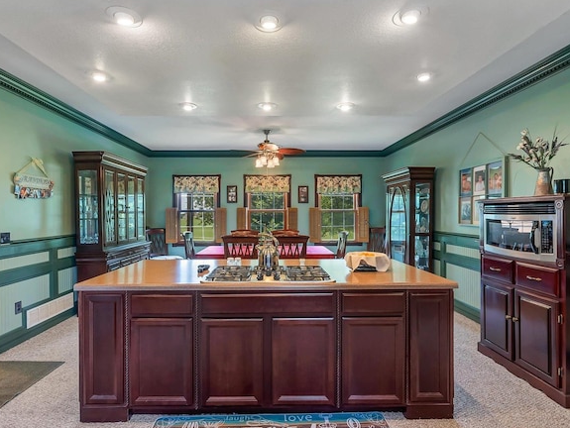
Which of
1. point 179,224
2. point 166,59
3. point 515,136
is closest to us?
point 166,59

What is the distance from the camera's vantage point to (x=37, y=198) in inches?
153

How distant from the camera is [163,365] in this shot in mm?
2219

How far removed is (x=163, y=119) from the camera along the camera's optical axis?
4987 mm

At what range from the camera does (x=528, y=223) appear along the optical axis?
2.75 meters

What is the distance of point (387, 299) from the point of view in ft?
7.41

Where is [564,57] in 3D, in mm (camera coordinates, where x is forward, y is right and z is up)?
(2971, 2258, 1262)

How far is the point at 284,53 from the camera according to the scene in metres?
2.64

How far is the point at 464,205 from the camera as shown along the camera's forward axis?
4.64 metres

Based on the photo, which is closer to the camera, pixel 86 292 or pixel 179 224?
pixel 86 292

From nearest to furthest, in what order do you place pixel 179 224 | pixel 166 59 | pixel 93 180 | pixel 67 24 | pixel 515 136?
pixel 67 24 → pixel 166 59 → pixel 515 136 → pixel 93 180 → pixel 179 224

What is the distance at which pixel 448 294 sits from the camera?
7.46 feet

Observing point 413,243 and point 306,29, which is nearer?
point 306,29

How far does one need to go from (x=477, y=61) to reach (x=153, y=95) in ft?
9.24

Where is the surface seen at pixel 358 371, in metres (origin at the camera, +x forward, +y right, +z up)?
(2.27, 0.46, -0.98)

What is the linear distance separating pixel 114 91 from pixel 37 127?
1.34m

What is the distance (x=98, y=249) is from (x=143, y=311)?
276 centimetres

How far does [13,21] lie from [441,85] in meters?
3.21

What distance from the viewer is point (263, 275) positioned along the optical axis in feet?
7.96

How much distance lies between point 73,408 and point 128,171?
145 inches

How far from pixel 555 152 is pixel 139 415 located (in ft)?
11.6

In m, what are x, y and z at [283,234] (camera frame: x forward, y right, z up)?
(4.89, -0.03, -0.28)

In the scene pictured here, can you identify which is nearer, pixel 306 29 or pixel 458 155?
pixel 306 29
